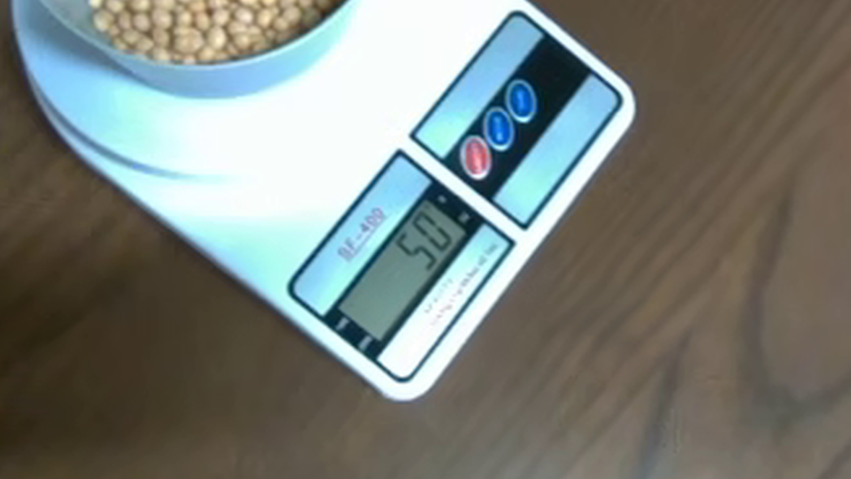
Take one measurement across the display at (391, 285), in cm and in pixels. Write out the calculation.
True span ≈ 5.1 cm
Edges: (360, 324), (446, 217)
Span in pixels = √((446 - 360)² + (324 - 217)²) = 137 px
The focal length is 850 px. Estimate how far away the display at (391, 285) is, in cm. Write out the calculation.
Depth = focal length × true span / span in pixels = 850 × 5.1 / 137 = 31.6 cm
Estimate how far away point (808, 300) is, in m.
0.328
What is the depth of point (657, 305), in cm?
32.5
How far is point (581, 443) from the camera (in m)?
0.314
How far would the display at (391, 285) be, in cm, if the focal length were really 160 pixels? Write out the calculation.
Depth = focal length × true span / span in pixels = 160 × 5.1 / 137 = 6.0 cm
